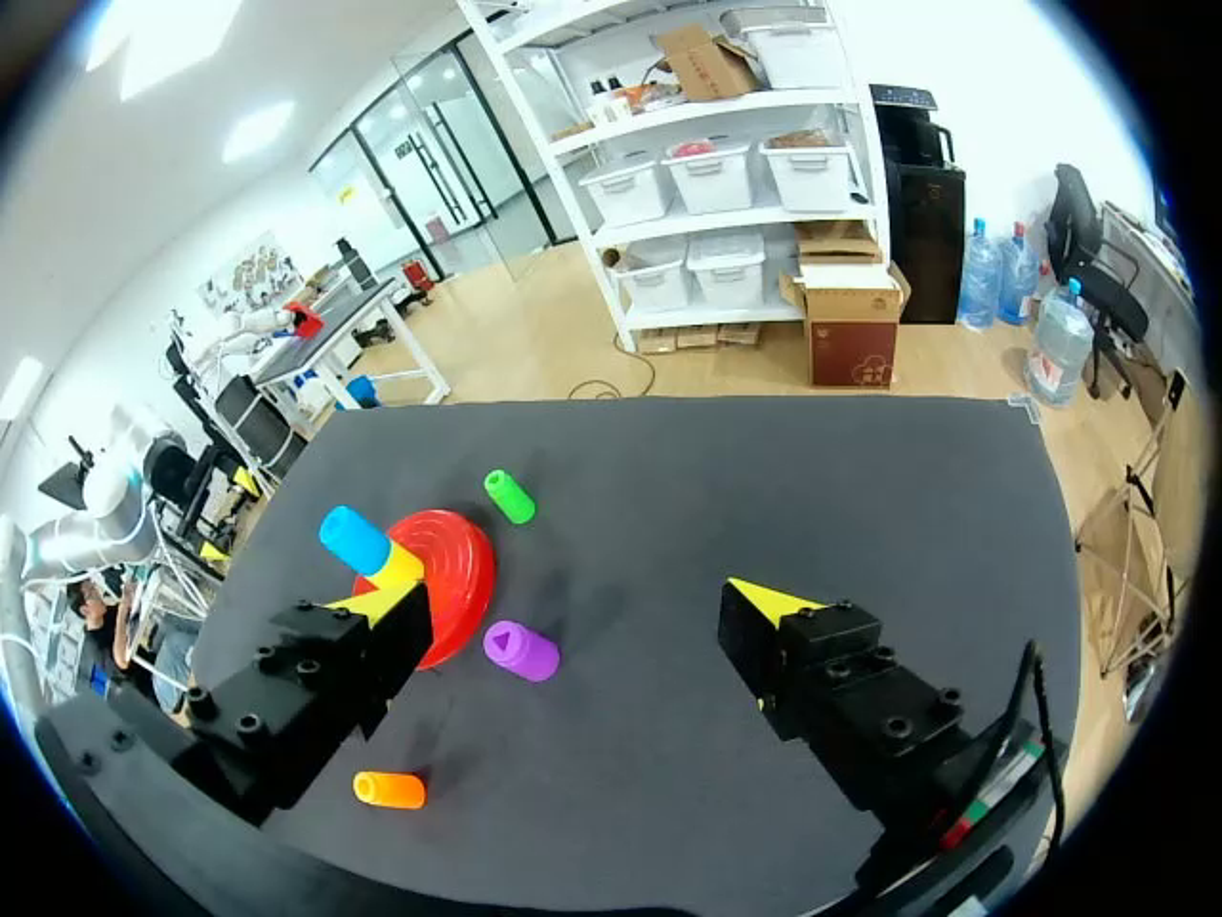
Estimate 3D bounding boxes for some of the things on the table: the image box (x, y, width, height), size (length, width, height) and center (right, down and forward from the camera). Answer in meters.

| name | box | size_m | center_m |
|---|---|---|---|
| purple plastic cup | [483, 621, 76, 61] | [0.034, 0.033, 0.054] | [-0.060, 0.141, 0.262] |

